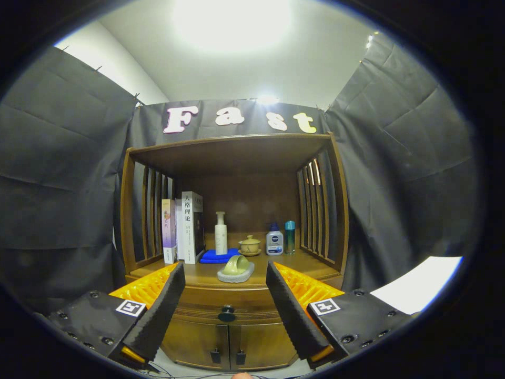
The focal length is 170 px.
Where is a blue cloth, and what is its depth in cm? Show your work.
Location: (211, 258)
Edge pixels: (201, 257), (237, 254)
Span in the image = √((237 − 201)² + (257 − 254)²) = 36 px
Real span ≈ 11.7 cm
Depth = focal length × real span / span in the image = 170 × 11.7 / 36 = 55.2 cm
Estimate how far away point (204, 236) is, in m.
0.68
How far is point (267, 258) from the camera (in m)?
0.55
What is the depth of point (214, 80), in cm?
217.0
